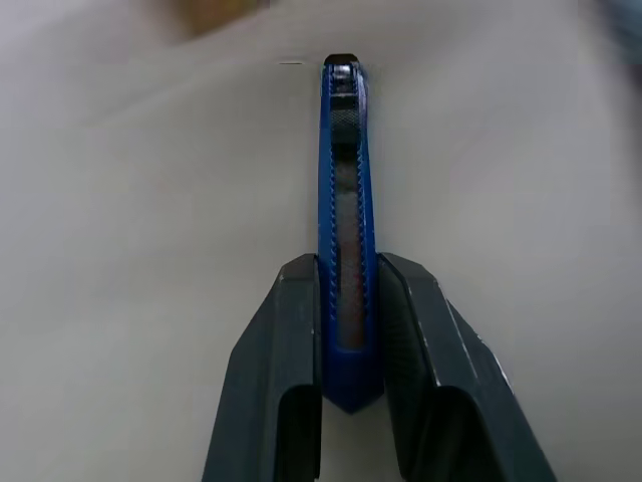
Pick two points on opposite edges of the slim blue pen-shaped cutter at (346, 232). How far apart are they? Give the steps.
Physical size ~ 1.4 cm
Endpoints: (318, 234), (373, 232)
Size in the image = sqrt((373 - 318)**2 + (234 - 232)**2) = 55 px
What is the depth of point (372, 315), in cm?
8.6
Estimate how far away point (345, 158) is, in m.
0.114
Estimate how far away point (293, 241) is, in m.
0.119
